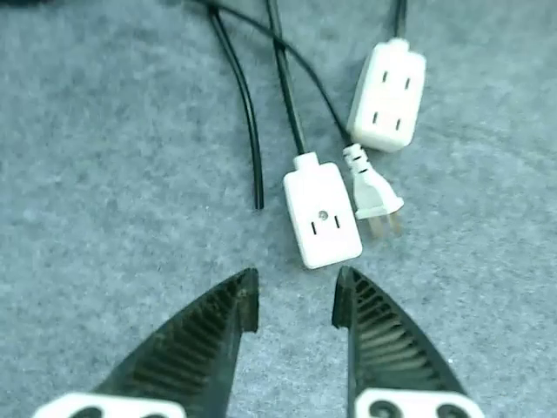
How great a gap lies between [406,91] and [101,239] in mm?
206

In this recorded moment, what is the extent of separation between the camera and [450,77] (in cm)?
25.9

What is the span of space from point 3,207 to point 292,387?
0.694ft

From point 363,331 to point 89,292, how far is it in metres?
0.203

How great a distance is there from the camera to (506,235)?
257mm

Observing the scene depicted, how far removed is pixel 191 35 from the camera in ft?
0.846

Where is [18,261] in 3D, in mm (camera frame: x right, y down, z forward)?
(-166, 32, 241)

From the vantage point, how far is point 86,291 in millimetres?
243

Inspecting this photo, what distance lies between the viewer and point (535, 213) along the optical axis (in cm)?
26.0

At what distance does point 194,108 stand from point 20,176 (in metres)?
0.115

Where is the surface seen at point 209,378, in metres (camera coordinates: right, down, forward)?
(-0.017, 0.036, 0.085)

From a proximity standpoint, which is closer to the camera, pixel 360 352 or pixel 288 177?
pixel 360 352

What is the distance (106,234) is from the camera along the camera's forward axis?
0.246m

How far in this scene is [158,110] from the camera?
0.831 feet

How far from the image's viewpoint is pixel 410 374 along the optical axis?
8.5 cm

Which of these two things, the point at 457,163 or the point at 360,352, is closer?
the point at 360,352

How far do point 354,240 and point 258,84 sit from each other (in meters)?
0.120

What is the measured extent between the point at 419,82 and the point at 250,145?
0.110 meters

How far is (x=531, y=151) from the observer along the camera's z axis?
26.1cm

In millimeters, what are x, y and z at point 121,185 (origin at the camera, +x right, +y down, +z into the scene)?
(-106, -15, 248)
